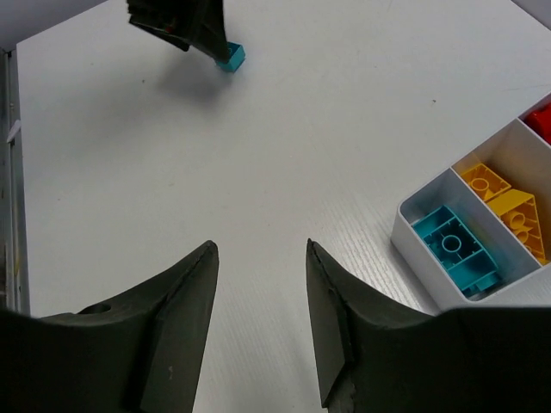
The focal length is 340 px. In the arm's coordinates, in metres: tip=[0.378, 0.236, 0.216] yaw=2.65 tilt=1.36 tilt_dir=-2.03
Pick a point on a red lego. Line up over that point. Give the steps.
Red lego: at (538, 120)
Going straight down, the gripper lands at: (303, 320)
Error right in the image ~ 0.185 m
Error up in the image ~ 0.115 m
Image right, in the arm's axes = (cos(yaw), sin(yaw)) = (cos(2.65), sin(2.65)) = (-0.882, 0.472)
Image up, in the arm's axes = (-sin(yaw), cos(yaw)) = (-0.472, -0.882)
Move = error right * image right + error up * image up = 0.185 * (-0.882, 0.472) + 0.115 * (-0.472, -0.882) = (-0.217, -0.014) m
Target = tip + move = (0.378, 0.236) + (-0.217, -0.014) = (0.161, 0.222) m
Distance to move = sqrt((-0.217)**2 + (-0.014)**2) = 0.217 m
Lined up to begin with (within 0.02 m)? 0.217 >= 0.02, so no
